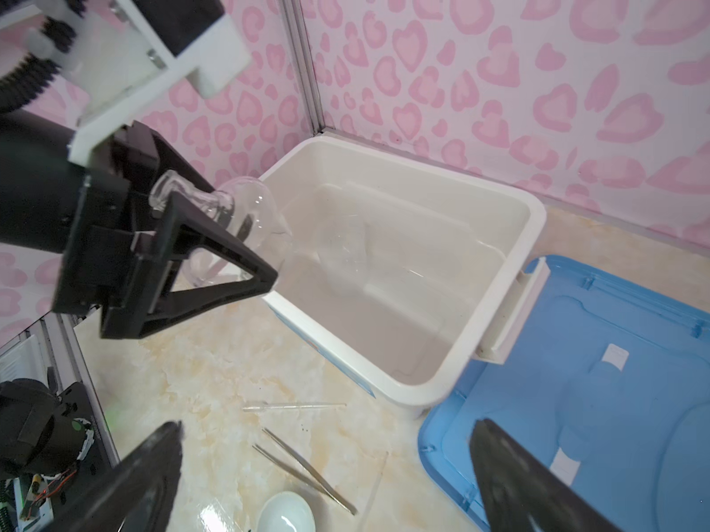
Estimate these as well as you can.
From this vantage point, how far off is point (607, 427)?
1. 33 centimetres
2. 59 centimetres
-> 1. 33 centimetres
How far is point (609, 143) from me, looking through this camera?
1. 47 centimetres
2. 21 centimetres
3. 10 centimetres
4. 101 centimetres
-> 1. 47 centimetres
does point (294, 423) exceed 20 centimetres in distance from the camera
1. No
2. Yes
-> 2. Yes
